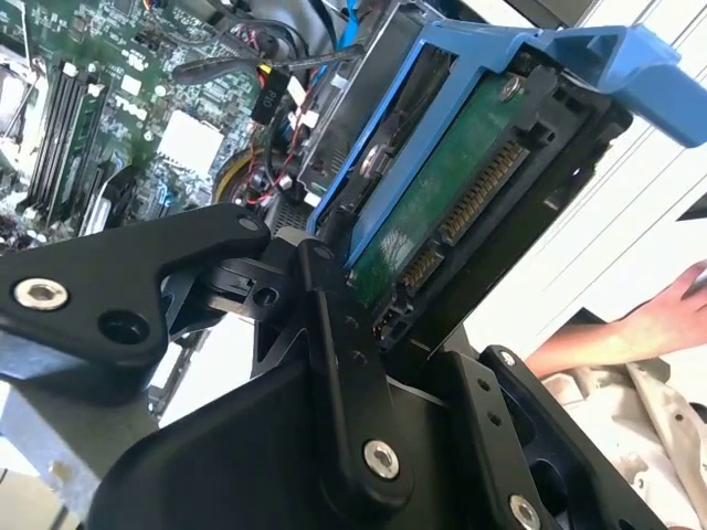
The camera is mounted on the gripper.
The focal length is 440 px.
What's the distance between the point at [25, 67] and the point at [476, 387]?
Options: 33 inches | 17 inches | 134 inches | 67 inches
17 inches
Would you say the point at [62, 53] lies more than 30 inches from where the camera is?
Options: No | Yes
No
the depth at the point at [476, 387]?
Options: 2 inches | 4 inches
4 inches
